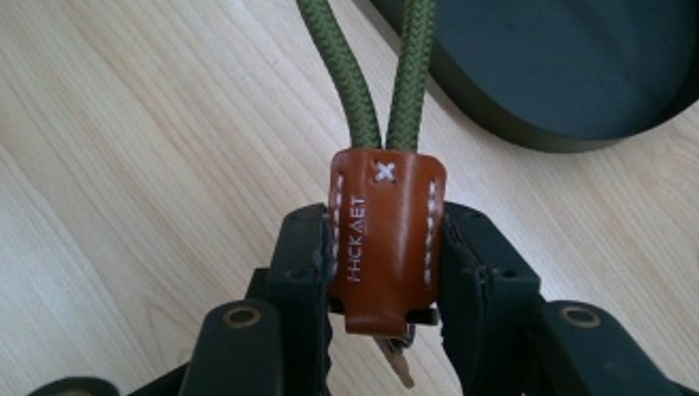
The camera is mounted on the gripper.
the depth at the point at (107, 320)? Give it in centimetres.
Roughly 22.0 cm.
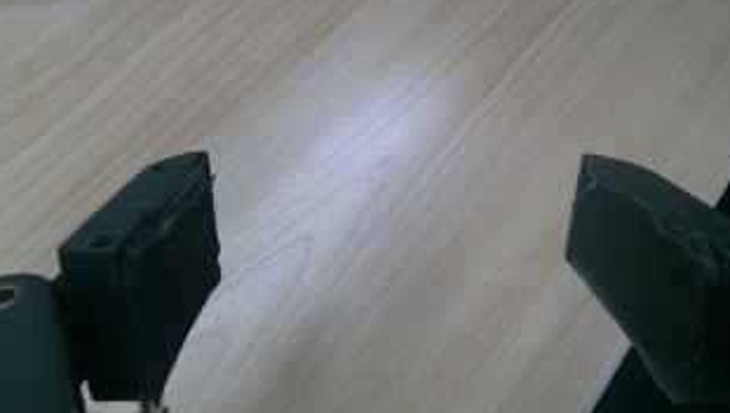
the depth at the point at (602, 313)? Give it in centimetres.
Roughly 16.7 cm.
